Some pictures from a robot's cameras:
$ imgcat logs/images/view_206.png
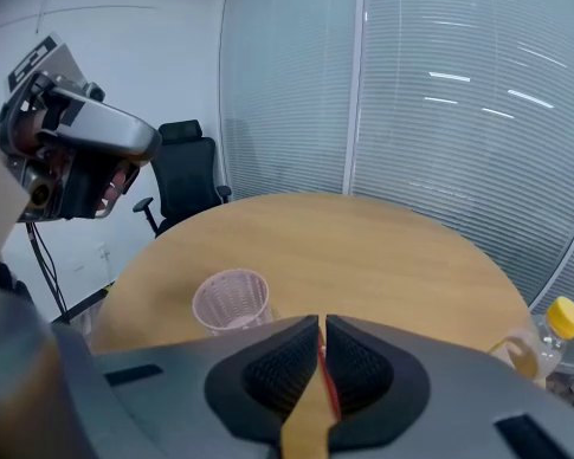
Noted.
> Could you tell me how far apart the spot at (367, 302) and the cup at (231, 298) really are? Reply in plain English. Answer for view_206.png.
About 8.5 inches.
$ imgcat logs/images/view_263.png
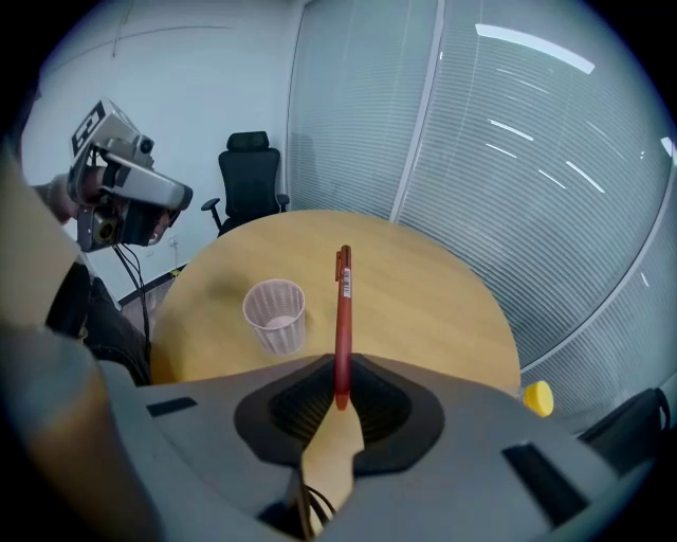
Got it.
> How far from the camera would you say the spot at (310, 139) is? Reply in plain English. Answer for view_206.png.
Around 33.3 inches.
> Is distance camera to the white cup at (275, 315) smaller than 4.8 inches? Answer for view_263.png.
No.
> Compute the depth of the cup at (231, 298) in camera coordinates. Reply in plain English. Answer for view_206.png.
The camera is 9.5 inches from the cup at (231, 298).
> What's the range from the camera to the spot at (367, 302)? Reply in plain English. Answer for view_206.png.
About 10.8 inches.
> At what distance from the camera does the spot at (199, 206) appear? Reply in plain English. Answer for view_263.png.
Roughly 41.4 inches.
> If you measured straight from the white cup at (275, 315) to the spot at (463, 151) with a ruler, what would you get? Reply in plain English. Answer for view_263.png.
About 33.0 inches, straight-line.
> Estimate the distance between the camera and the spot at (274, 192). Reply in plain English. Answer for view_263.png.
Estimated at 49.1 inches.
